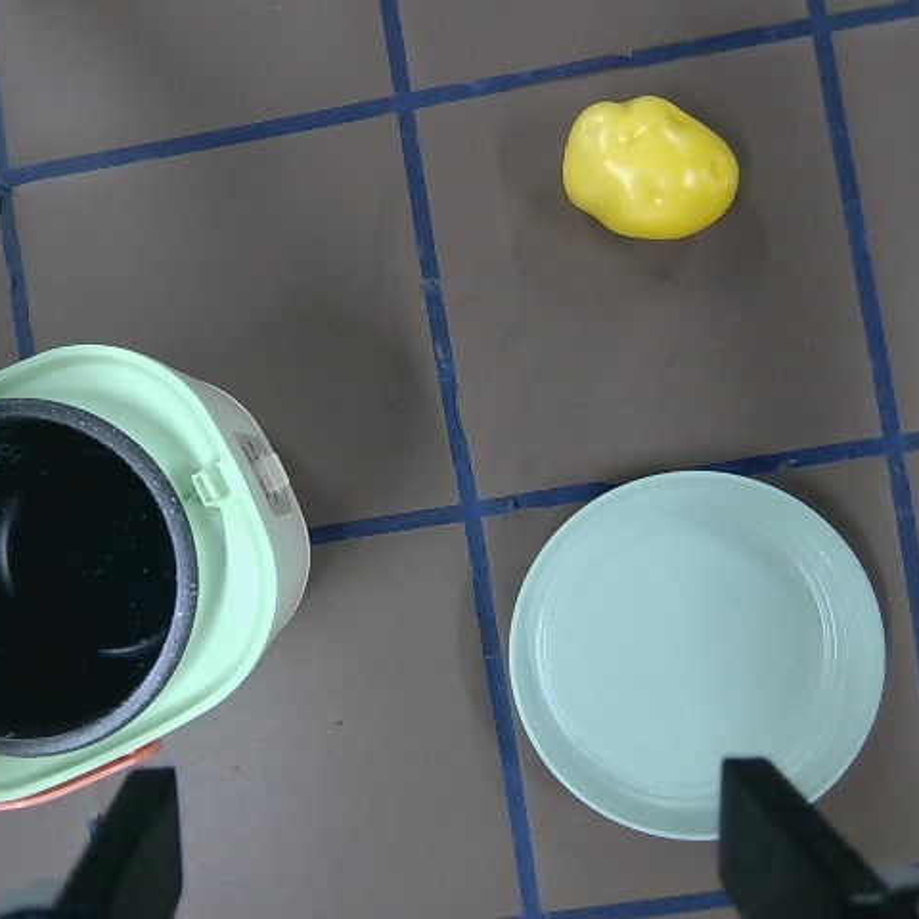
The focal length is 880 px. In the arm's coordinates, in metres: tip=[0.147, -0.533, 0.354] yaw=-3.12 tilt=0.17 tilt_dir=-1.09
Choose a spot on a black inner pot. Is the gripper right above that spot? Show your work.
Black inner pot: at (22, 573)
Spot straight below the gripper: (449, 595)
Gap right in the image ≈ -0.220 m
Gap up in the image ≈ 0.021 m
Image right, in the arm's axes = (cos(yaw), sin(yaw)) = (cos(-3.12), sin(-3.12)) = (-1.000, -0.022)
Image up, in the arm's axes = (-sin(yaw), cos(yaw)) = (0.022, -1.000)
Move = gap right × image right + gap up × image up = -0.220 × (-1.000, -0.022) + 0.021 × (0.022, -1.000) = (0.220, -0.016) m
Target = tip + move = (0.147, -0.533) + (0.220, -0.016) = (0.367, -0.549) m
Distance to move = √(0.220² + (-0.016)²) = 0.221 m
Lined up (within 0.02 m)? 0.221 ≥ 0.02, so no
